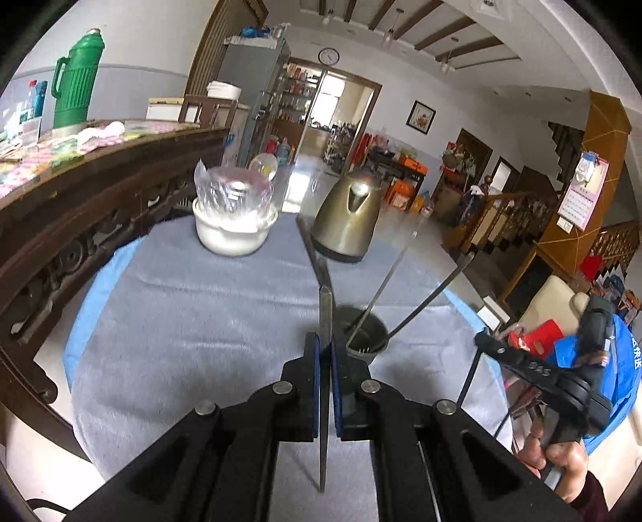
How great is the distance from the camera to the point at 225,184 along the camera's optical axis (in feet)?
1.274

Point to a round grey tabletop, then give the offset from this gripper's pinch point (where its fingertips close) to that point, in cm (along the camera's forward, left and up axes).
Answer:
(193,305), offset (21.6, 19.8, -1.2)

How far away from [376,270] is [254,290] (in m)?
0.339

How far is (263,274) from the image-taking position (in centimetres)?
46.5

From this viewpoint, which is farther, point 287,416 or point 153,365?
point 153,365

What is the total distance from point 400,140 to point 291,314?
15.184ft

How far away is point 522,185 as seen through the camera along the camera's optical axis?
3.895 m

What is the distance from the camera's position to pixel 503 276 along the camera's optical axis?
2.260m

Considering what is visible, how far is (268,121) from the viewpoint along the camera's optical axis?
9.696 ft

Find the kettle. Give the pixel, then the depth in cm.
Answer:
[349, 225], 55.5 cm

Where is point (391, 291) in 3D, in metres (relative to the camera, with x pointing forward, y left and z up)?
(0.570, -0.167, -0.038)

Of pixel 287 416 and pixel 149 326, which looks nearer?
pixel 287 416

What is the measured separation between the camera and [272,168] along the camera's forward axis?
2384mm

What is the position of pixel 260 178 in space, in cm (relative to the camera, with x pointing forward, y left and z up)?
(44.4, 11.8, 19.0)

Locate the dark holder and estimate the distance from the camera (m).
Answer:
[367, 335], 0.312 m

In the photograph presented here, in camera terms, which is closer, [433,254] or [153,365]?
[153,365]

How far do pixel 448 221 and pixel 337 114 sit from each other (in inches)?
116.40

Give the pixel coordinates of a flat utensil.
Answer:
(326, 309)

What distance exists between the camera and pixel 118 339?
0.794 feet

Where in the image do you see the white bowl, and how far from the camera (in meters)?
(235, 237), 0.437 meters

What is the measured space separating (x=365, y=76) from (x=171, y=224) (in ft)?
14.841

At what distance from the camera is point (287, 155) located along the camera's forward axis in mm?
3833
